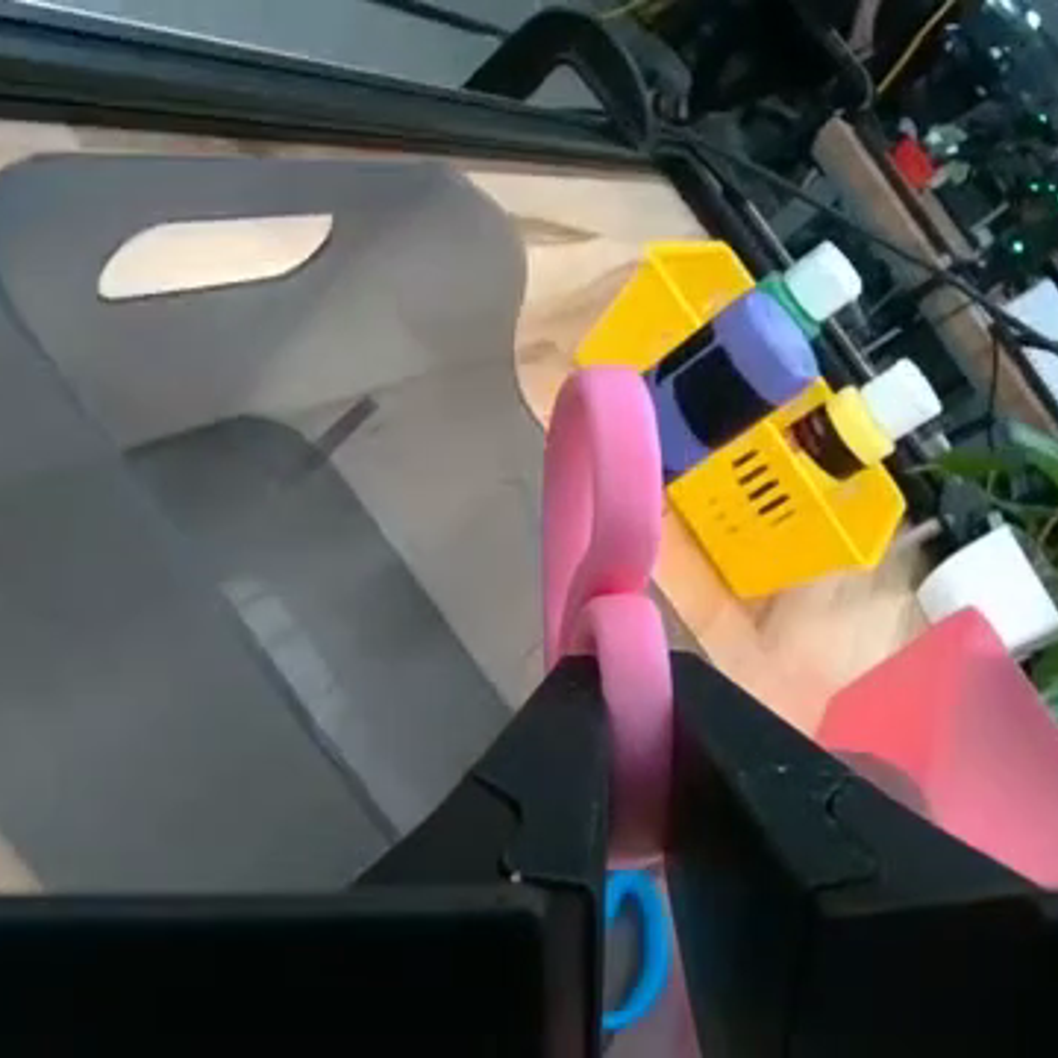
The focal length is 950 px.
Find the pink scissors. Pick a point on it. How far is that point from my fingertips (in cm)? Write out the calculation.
Where the fingertips would meet: pixel (637, 704), depth ≈ 11.0 cm
Pink scissors: pixel (624, 642), depth ≈ 9.6 cm
Forward = object depth − fingertip depth = 9.6 − 11.0 = -1.4 cm
Right of the fingertips ≈ -0.3 cm
Down from the fingertips ≈ -0.9 cm
Distance = √(forward² + right² + down²) = √((-1.4)² + (-0.3)² + (-0.9)²) = 1.7 cm
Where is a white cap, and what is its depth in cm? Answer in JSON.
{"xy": [821, 280], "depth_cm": 39.4}
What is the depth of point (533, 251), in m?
0.435
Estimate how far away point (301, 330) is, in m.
0.221
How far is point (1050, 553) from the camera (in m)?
0.555
